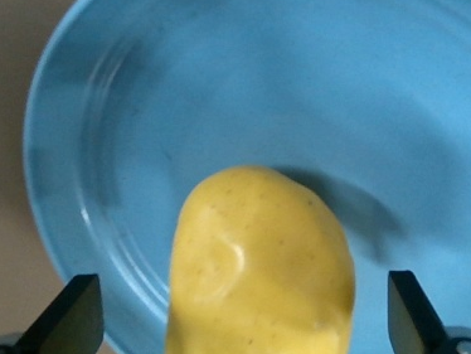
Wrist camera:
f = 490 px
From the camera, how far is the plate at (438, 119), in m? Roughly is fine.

Estimated at 0.15 m.

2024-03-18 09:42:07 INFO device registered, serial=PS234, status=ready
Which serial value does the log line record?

PS234

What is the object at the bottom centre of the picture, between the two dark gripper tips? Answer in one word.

Potato

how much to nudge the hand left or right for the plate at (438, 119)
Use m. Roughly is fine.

From here, 0.06 m right.

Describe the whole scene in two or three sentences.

A yellow potato with small brown specks rests on a blue plate, casting a shadow to its upper right. Two dark gripper fingers reach in from the bottom corners on either side of it. A brownish surface shows beyond the plate's rim on the left.

